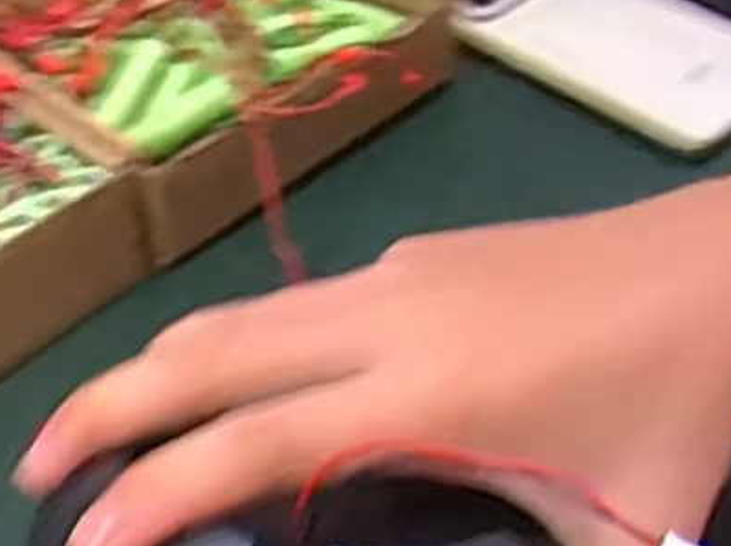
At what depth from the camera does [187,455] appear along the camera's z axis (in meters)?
0.260

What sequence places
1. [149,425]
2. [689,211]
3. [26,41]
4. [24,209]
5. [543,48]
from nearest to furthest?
[149,425] → [689,211] → [24,209] → [26,41] → [543,48]

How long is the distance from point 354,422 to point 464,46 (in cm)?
35.1

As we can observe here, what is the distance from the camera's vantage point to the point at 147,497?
0.254 meters

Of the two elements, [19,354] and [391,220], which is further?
[391,220]

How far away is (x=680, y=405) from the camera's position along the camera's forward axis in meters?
0.285

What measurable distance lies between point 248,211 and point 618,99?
0.166 m

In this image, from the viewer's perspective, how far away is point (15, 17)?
20.04 inches

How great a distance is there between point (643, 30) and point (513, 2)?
5.8cm

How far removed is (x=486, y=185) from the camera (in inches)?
21.26

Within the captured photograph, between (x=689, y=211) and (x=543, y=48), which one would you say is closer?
(x=689, y=211)

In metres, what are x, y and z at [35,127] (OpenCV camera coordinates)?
(-0.119, -0.053, 0.466)

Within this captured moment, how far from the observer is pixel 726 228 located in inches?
12.29

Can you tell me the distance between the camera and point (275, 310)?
30.7cm

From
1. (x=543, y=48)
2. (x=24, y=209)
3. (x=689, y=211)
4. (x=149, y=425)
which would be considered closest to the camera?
(x=149, y=425)

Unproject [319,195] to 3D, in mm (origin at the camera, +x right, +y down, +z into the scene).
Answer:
(-18, -31, 522)

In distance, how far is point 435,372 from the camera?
273mm

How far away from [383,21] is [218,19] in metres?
0.074

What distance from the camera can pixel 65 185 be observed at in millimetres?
446

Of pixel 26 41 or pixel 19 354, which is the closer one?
pixel 19 354

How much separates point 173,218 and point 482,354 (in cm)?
22.3

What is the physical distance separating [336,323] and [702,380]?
0.080 metres

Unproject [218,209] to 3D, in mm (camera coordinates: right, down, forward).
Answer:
(-54, -23, 481)
